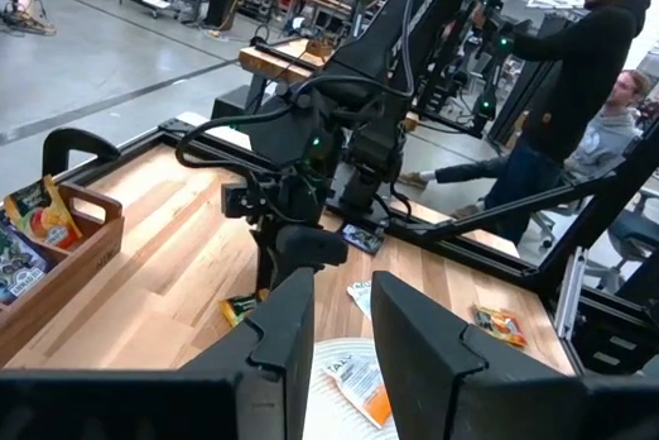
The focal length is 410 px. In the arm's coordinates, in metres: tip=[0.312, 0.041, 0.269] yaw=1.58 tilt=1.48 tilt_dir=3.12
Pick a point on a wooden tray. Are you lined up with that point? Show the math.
Wooden tray: at (14, 321)
Spot straight below the gripper: below the image
Error right in the image ≈ -0.188 m
Error up in the image ≈ 0.158 m
Image right, in the arm's axes = (cos(yaw), sin(yaw)) = (cos(1.58), sin(1.58)) = (-0.009, 1.000)
Image up, in the arm's axes = (-sin(yaw), cos(yaw)) = (-1.000, -0.009)
Move = error right × image right + error up × image up = -0.188 × (-0.009, 1.000) + 0.158 × (-1.000, -0.009) = (-0.156, -0.189) m
Target = tip + move = (0.312, 0.041) + (-0.156, -0.189) = (0.156, -0.148) m
Length of the move = √((-0.156)² + (-0.189)²) = 0.245 m
Lined up (within 0.02 m)? 0.245 ≥ 0.02, so no
